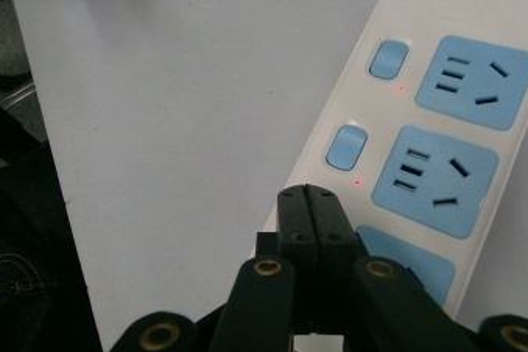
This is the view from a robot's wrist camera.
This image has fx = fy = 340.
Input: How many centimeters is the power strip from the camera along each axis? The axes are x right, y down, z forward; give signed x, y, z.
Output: (5.3, -1.4, 12.4)
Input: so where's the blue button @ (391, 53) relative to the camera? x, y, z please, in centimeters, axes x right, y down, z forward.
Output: (5.0, -5.4, 13.8)
